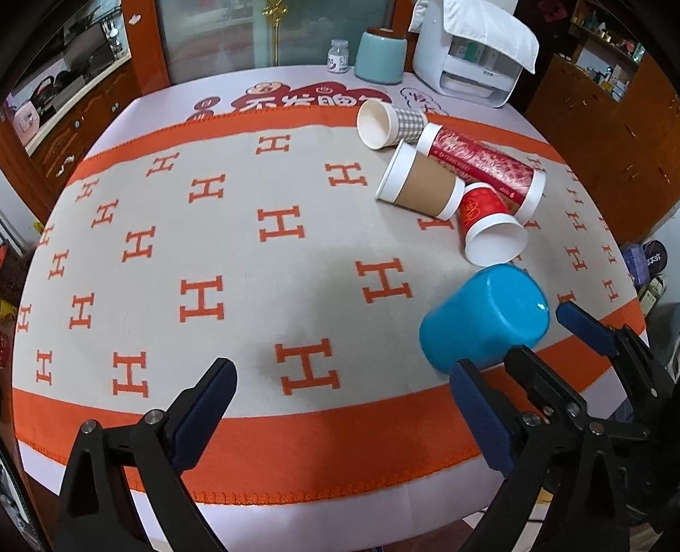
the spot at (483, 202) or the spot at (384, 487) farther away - the spot at (483, 202)
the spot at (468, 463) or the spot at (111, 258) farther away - the spot at (111, 258)
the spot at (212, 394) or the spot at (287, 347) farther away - the spot at (287, 347)
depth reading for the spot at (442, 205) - 26.9 cm
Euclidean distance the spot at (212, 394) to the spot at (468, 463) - 22.9 cm
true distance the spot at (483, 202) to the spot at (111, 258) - 43.9 cm
